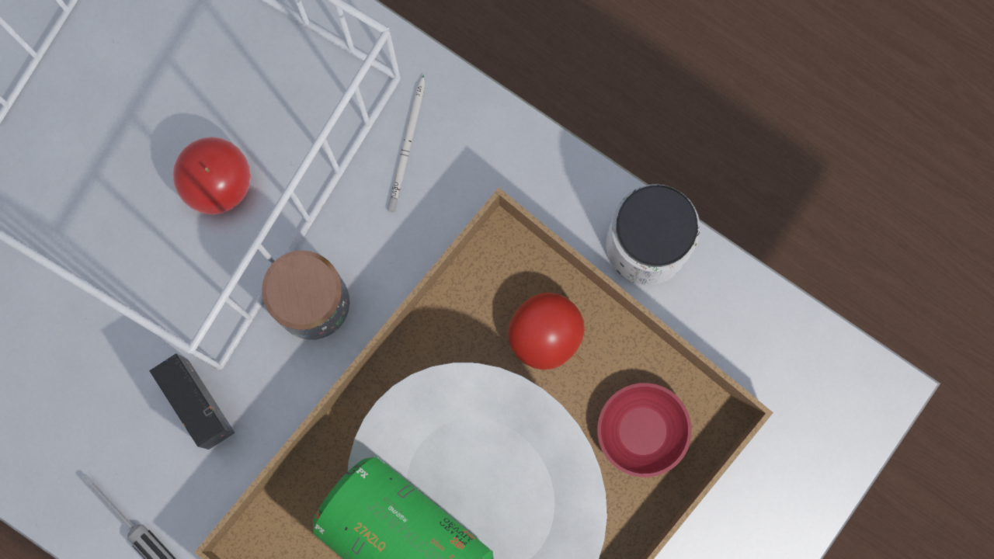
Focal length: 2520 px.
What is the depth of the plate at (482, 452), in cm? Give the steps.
True size ≈ 21.7 cm
Endpoints: (384, 394), (605, 525)
Size in the image = √((605 − 384)² + (525 − 394)²) = 257 px
Depth = focal length × true size ÷ size in the image = 2520 × 21.7 ÷ 257 = 212.8 cm
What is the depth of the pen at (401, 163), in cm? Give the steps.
True size ≈ 12.4 cm
Endpoints: (390, 211), (423, 75)
Size in the image = √((423 − 390)² + (211 − 75)²) = 140 px
Depth = focal length × true size ÷ size in the image = 2520 × 12.4 ÷ 140 = 223.2 cm
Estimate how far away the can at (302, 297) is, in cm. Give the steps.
True size ≈ 6.5 cm
Endpoints: (278, 322), (334, 267)
Size in the image = √((334 − 278)² + (322 − 267)²) = 78 px
Depth = focal length × true size ÷ size in the image = 2520 × 6.5 ÷ 78 = 210.0 cm
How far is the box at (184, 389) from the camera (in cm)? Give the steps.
True size ≈ 8.5 cm
Endpoints: (165, 360), (218, 443)
Size in the image = √((218 − 165)² + (443 − 360)²) = 98 px
Depth = focal length × true size ÷ size in the image = 2520 × 8.5 ÷ 98 = 218.6 cm
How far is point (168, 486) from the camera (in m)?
2.18
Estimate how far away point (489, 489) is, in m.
2.11
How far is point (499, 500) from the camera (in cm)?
210.6
